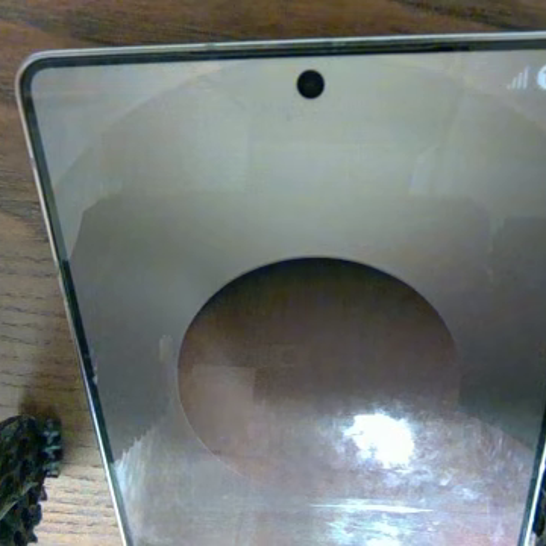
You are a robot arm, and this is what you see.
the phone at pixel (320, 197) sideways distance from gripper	Right: 4 mm.
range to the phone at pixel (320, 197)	69 mm.
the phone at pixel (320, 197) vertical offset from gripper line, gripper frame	Up: 51 mm.
